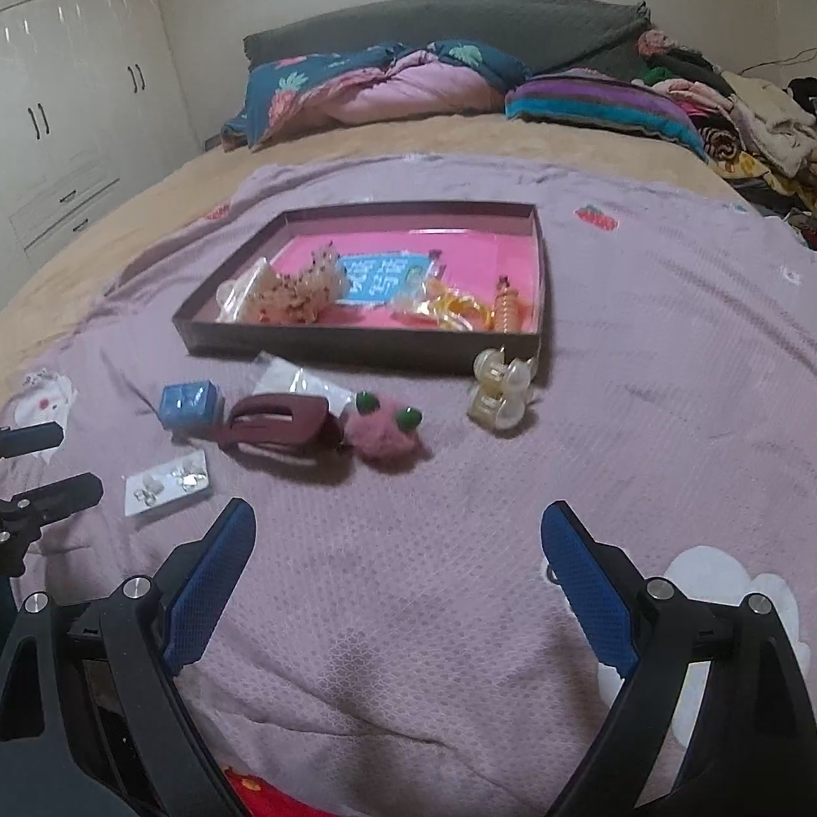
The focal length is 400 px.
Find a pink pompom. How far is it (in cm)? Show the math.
Position in the image: (381, 425)
Opposite edges: (343, 421), (419, 439)
Apparent span = √((419 - 343)² + (439 - 421)²) = 78 px
True span ≈ 4.3 cm
Distance from the camera = focal length · true span / apparent span = 400 · 4.3 / 78 = 22.1 cm
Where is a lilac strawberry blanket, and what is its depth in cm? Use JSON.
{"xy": [727, 410], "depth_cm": 20.1}
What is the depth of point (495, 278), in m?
0.335
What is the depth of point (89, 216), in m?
1.618
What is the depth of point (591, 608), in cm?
7.8
